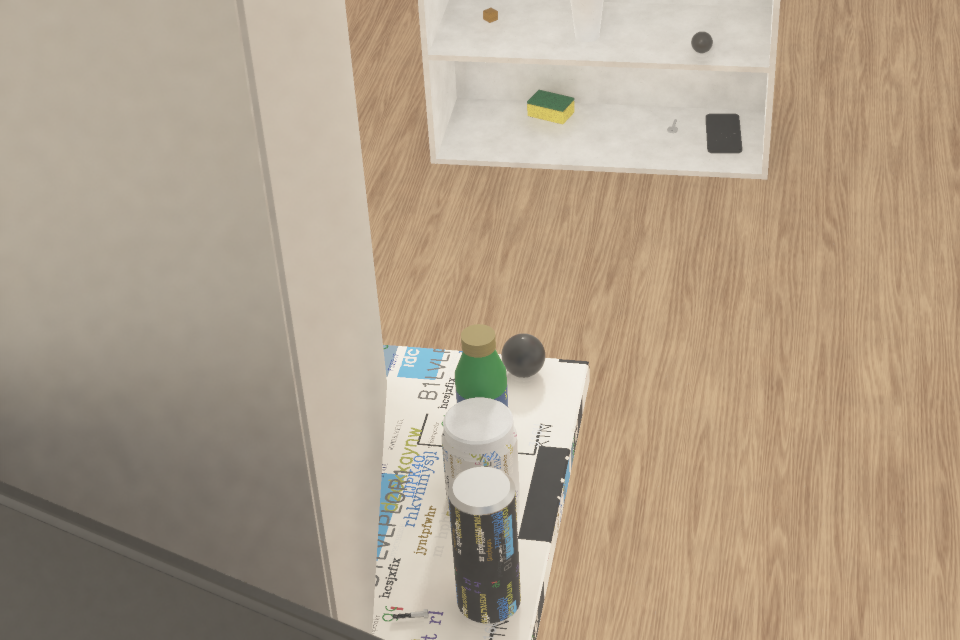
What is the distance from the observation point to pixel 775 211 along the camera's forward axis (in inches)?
126.42

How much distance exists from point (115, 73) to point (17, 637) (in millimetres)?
348

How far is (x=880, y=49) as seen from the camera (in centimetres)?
369.9

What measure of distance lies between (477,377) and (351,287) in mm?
179

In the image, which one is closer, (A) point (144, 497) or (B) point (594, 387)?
(A) point (144, 497)

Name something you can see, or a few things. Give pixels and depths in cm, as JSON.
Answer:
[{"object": "ball", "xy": [523, 355], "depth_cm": 154.2}]

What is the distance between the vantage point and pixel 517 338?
5.088 feet

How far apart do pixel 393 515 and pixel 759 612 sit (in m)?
1.115

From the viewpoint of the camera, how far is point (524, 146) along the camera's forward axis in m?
3.424

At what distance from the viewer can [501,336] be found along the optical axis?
2.942 m

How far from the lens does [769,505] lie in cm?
257.1

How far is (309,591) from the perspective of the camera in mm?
1072

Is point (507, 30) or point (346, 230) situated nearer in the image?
point (346, 230)

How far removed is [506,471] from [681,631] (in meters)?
1.075

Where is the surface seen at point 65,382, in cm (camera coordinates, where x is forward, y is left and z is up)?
(95.9, 24.6, -3.7)

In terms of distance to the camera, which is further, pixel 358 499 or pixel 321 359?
pixel 358 499

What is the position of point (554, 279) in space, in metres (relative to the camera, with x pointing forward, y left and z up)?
(3.070, -0.141, 0.077)

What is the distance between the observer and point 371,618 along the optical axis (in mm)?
1325
